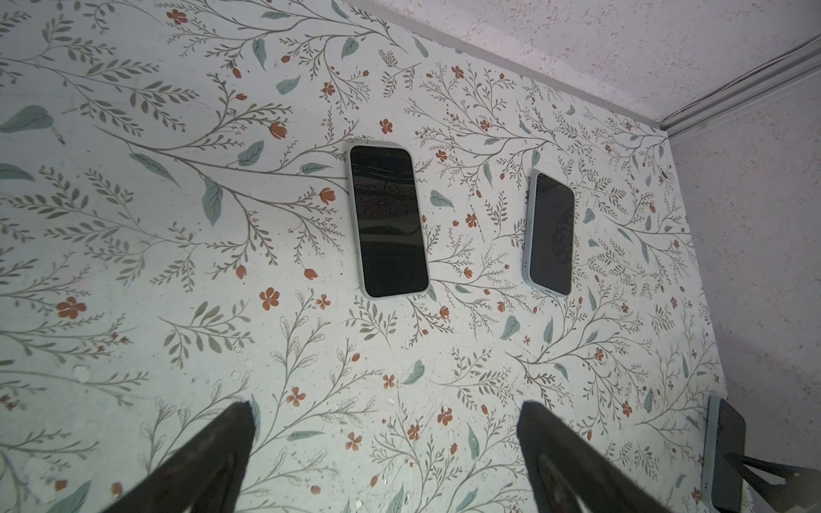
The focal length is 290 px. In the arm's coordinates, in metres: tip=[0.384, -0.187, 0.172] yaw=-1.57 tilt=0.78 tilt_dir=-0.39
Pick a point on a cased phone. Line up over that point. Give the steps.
Cased phone: pixel (386, 222)
Going straight down, the gripper lands at: (313, 364)
Error right in the picture ≈ 0.063 m
Error up in the picture ≈ 0.126 m
Picture right, in the arm's axes = (cos(yaw), sin(yaw)) = (cos(-1.57), sin(-1.57)) = (0.001, -1.000)
Picture up, in the arm's axes = (-sin(yaw), cos(yaw)) = (1.000, 0.001)
Move = error right × picture right + error up × picture up = 0.063 × (0.001, -1.000) + 0.126 × (1.000, 0.001) = (0.126, -0.063) m
Goal = tip + move = (0.384, -0.187) + (0.126, -0.063) = (0.510, -0.250) m
Length of the move = √(0.126² + (-0.063)²) = 0.141 m
Already lined up (within 0.02 m)? 0.141 ≥ 0.02, so no
